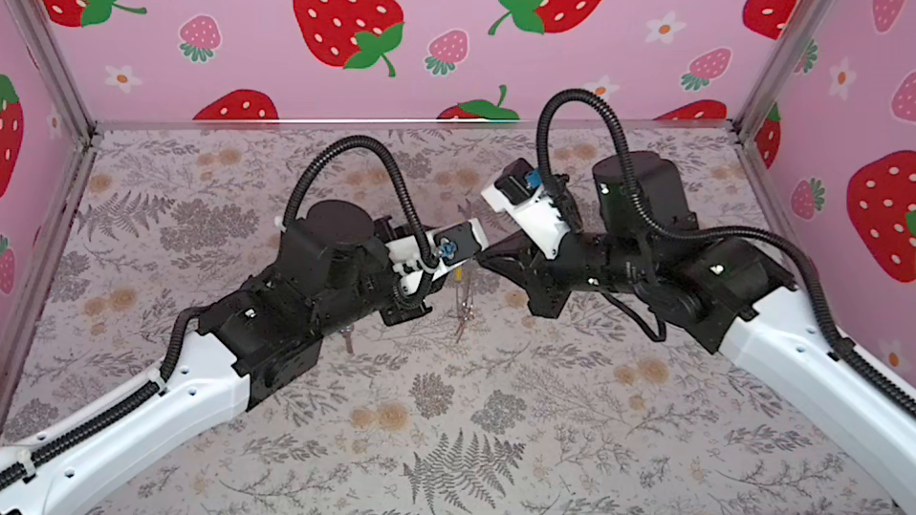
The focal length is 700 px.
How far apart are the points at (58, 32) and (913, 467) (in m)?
1.163
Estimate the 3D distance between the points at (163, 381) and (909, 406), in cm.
50.0
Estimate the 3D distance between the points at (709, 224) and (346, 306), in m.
0.749
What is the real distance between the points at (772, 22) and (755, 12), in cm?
4.1
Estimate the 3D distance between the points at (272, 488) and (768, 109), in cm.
103.1
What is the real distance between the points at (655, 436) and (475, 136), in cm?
56.3
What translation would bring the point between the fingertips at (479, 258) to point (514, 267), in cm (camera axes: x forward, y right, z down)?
-2.0, 3.4, 0.7
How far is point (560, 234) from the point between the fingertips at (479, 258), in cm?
11.0
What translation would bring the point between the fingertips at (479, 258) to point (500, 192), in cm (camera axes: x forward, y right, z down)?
-9.6, 0.6, -7.1
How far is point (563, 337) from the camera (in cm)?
98.0
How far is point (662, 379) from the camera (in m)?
0.938
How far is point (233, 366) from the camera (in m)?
0.524
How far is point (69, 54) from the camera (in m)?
1.153
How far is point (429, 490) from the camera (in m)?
0.852
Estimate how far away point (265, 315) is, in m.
0.567
